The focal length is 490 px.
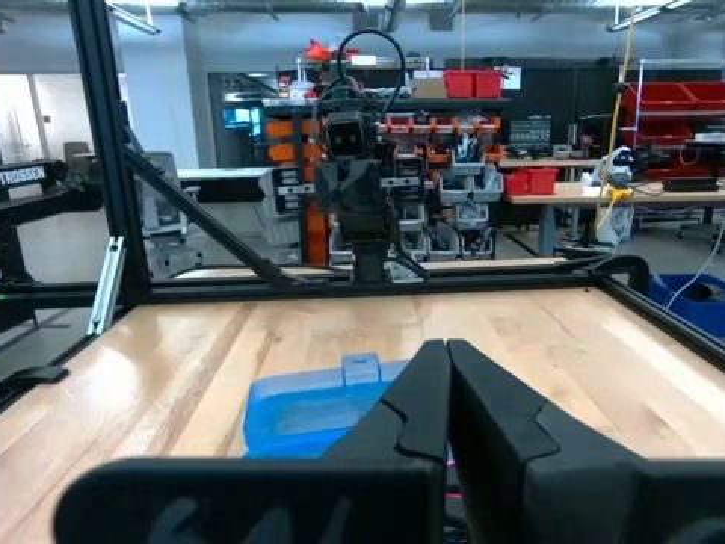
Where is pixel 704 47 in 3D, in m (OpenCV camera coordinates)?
(3.198, -2.100, 4.318)

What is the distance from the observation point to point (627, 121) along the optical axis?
3.498 m

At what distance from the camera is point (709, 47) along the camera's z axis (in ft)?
14.160

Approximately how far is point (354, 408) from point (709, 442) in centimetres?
30.0

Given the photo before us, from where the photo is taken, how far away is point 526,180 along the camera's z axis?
2.203m

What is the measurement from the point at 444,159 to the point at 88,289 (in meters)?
1.682

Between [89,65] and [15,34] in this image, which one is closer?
[89,65]

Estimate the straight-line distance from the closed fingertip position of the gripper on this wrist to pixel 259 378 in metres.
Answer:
0.443

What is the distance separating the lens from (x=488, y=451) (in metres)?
0.070

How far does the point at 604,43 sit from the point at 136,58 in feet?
13.832

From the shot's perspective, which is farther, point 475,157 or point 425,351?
point 475,157

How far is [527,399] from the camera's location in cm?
7.3

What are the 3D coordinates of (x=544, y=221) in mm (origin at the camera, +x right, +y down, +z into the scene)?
(922, -256, 2409)

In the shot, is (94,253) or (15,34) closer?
(94,253)

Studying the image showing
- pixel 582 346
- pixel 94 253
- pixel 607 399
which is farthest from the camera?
pixel 94 253

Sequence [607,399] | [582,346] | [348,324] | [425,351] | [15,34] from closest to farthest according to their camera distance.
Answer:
[425,351]
[607,399]
[582,346]
[348,324]
[15,34]

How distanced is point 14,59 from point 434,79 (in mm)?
4067

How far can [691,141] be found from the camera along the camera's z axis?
322.0 centimetres

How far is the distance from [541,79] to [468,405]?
445.5 centimetres

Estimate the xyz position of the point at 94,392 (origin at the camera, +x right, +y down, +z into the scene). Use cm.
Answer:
(-26.9, 12.1, 51.0)

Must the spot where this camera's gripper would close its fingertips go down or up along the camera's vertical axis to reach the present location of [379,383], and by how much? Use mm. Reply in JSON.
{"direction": "down", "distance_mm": 92}

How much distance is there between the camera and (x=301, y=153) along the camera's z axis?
8.161 ft

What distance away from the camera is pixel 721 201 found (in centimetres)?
217.1

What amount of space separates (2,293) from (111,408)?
0.436m

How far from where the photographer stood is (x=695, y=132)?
11.281ft

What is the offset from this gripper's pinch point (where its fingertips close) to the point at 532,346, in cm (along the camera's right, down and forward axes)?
(18.1, 6.8, 45.0)

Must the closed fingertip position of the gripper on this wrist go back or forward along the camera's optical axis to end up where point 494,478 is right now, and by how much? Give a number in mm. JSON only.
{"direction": "back", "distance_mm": 41}
